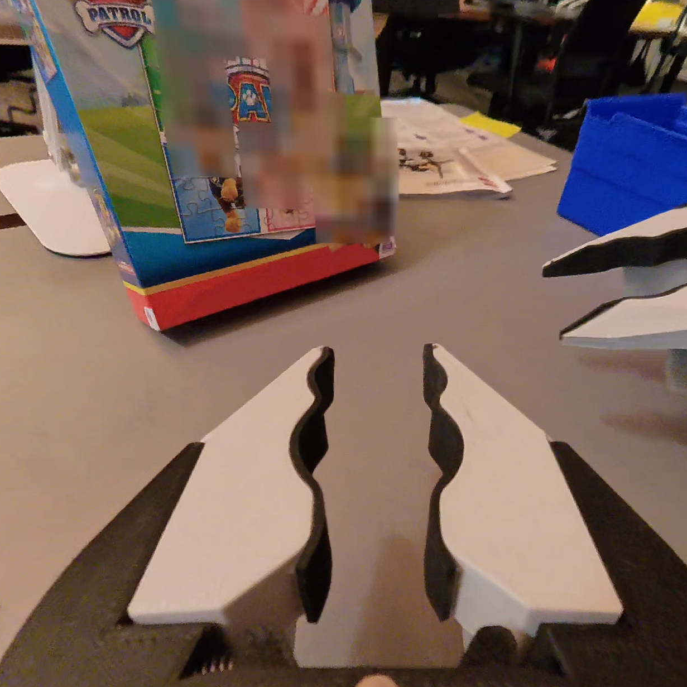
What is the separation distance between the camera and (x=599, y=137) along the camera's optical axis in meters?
0.419

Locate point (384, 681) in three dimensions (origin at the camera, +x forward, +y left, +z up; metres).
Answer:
(0.047, -0.005, -0.040)

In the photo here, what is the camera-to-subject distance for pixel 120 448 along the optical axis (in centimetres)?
21.6

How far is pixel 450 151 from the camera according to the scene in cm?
56.5

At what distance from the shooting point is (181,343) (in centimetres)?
27.6

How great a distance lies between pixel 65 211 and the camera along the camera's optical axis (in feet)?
1.234

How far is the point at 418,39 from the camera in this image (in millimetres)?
2518

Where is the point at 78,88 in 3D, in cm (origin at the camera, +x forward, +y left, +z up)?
(22.3, 11.1, 10.6)

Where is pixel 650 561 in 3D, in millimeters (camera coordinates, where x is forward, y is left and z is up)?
(62, -48, -34)

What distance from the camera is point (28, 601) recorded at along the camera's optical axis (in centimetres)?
16.2

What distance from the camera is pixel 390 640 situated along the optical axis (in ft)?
0.508

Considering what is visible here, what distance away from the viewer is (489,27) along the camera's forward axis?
261.0 cm
